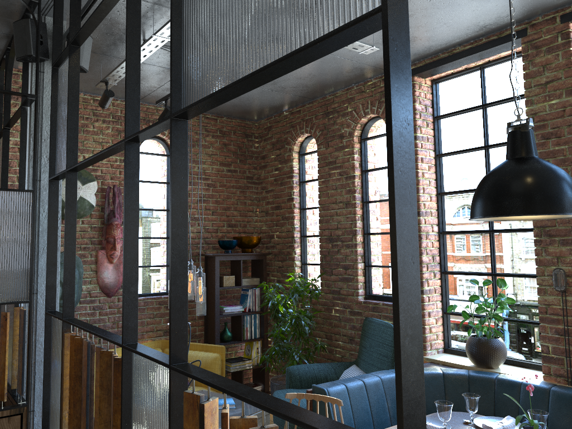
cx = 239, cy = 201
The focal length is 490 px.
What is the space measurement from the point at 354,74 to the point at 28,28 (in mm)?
2806

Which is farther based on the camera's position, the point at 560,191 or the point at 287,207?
the point at 287,207

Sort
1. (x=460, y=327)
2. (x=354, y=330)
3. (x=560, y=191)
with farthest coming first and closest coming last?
(x=354, y=330), (x=460, y=327), (x=560, y=191)

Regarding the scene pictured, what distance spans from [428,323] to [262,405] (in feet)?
11.7

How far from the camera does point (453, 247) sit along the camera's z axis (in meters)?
4.21

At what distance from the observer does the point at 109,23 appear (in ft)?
11.5

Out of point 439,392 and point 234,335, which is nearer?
point 439,392

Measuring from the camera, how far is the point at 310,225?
18.0ft

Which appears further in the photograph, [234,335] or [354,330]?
[234,335]

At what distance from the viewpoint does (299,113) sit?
553 cm

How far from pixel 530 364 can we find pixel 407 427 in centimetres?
360

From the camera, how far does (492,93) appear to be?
157 inches

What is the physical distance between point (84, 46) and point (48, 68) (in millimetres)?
291

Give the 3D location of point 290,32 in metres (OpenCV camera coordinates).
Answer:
(0.10, -0.34, 0.98)

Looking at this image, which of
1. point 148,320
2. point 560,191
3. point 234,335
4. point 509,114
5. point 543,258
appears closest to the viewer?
point 560,191

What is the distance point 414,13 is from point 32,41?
8.38ft

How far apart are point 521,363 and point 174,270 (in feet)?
11.3

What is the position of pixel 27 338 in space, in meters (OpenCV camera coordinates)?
(-1.35, 0.87, 3.13)

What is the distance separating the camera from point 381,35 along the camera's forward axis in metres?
3.74

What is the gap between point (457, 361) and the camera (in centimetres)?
387

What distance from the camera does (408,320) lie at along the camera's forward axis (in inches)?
27.8

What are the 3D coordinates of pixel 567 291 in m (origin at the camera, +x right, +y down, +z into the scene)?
(2.15, 0.58, 3.21)

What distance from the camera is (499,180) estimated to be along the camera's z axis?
95.1 inches
